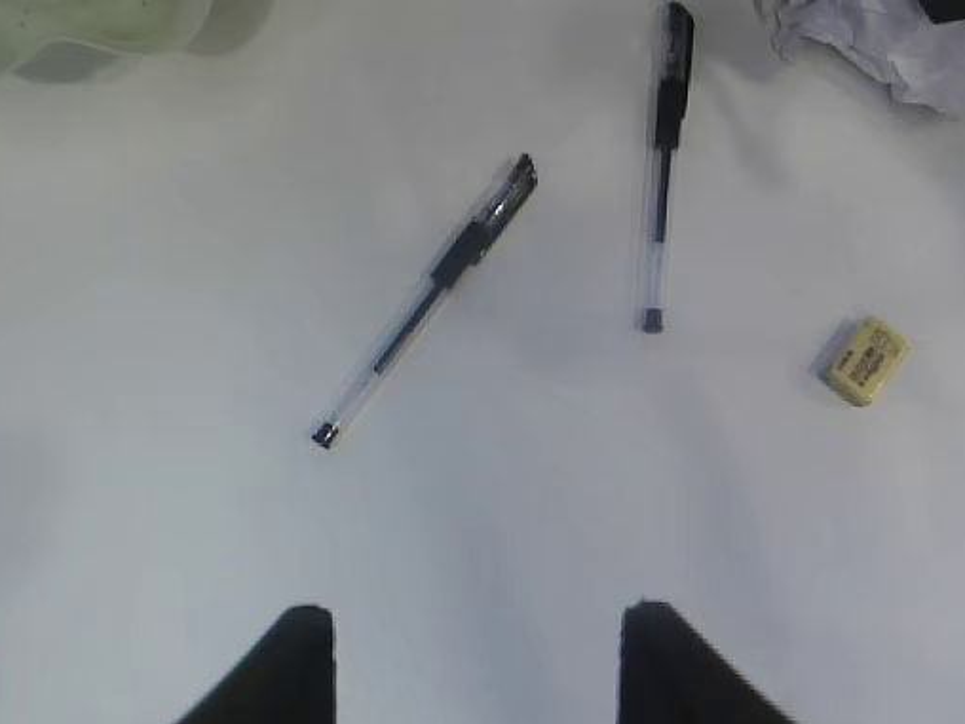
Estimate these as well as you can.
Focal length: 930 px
Q: The eraser sideways from the fingers: how far?
[A] right by 0.165 meters
[B] left by 0.165 meters
A: [A]
Q: What's the distance to the eraser from the camera position?
[A] 0.396 meters
[B] 0.205 meters
[C] 0.106 meters
A: [A]
